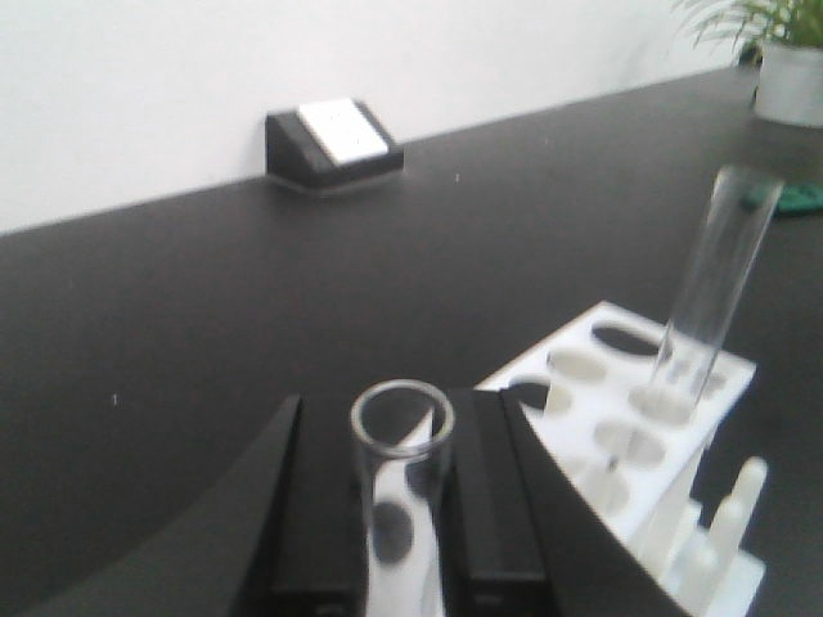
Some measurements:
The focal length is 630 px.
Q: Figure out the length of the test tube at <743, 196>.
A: Estimated 9.2 centimeters.
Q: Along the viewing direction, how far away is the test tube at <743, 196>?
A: That's 18.8 centimeters.
